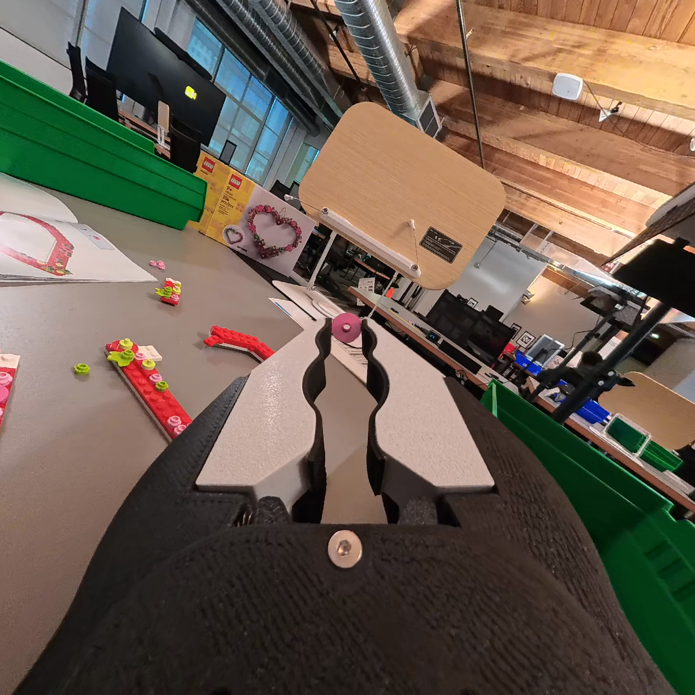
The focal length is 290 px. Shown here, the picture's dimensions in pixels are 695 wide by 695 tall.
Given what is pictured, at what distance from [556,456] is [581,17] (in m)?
4.087

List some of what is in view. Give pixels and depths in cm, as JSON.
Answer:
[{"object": "open instruction booklet", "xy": [49, 248], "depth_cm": 27.3}, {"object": "wooden book stand", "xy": [402, 192], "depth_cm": 53.6}]

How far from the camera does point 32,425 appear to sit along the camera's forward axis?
145 millimetres

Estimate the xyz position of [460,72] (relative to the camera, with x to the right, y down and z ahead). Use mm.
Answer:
(1538, -3734, 3966)

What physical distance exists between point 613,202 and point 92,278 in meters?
6.258

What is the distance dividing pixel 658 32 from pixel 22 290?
4.197 m

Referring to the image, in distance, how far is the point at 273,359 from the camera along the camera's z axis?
0.344 ft

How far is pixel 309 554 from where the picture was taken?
1.95 inches

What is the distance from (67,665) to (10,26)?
6947 millimetres

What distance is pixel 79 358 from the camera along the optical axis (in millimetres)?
192

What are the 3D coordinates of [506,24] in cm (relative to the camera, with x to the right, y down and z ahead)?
(155.2, -315.5, 284.5)

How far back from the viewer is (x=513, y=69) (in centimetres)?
290.9

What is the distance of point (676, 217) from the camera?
0.984ft

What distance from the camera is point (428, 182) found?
53.4 centimetres

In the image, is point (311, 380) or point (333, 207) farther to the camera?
point (333, 207)

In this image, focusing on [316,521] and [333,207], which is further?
[333,207]

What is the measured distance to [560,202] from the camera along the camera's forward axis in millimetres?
4698

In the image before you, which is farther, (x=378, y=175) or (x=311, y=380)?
(x=378, y=175)
